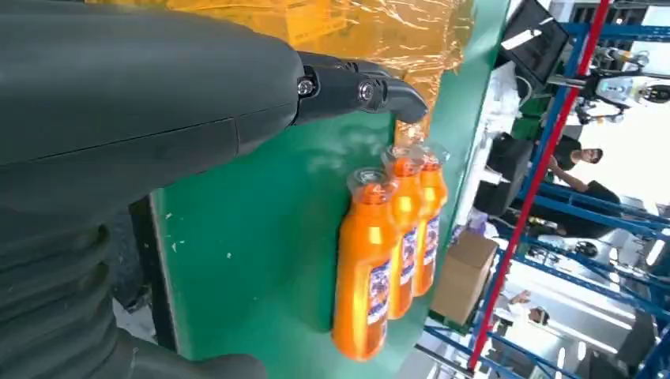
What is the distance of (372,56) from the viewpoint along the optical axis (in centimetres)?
37.8

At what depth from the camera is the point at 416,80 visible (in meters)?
0.480

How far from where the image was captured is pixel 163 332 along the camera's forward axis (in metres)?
0.296
